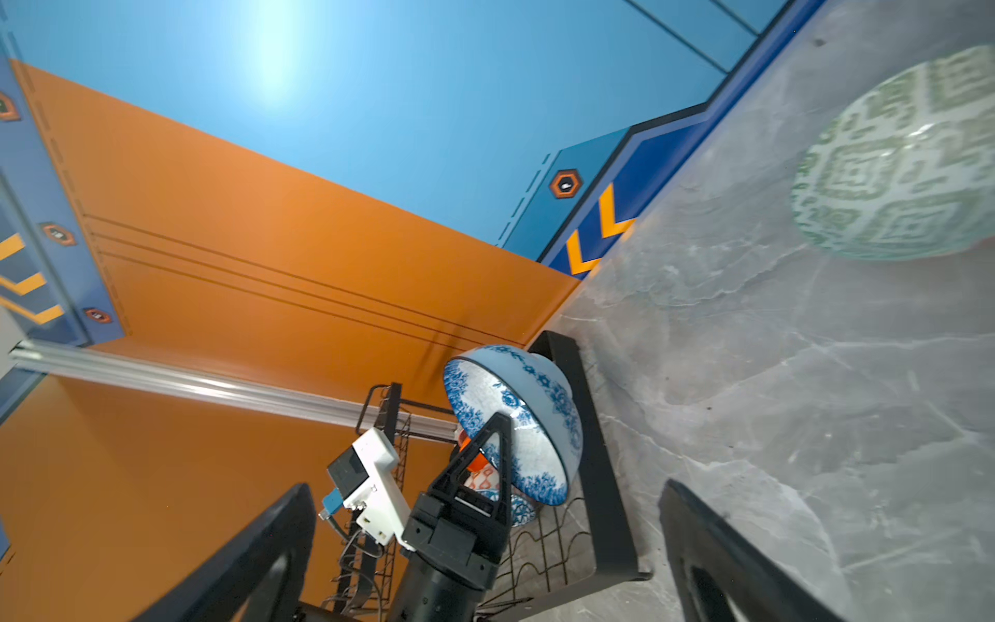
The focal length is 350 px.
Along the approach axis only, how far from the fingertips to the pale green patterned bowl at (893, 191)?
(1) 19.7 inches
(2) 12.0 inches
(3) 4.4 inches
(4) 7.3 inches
4
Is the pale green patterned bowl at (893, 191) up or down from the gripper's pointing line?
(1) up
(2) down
1
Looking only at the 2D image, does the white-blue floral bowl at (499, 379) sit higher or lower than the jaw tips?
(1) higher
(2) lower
1
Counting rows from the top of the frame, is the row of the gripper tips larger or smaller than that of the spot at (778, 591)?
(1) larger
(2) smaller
2
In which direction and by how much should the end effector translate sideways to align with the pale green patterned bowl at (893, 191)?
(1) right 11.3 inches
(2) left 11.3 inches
1
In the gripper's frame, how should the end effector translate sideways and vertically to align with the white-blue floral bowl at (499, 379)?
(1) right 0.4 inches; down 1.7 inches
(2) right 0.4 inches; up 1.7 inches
1
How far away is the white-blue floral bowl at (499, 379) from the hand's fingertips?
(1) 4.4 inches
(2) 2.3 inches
1
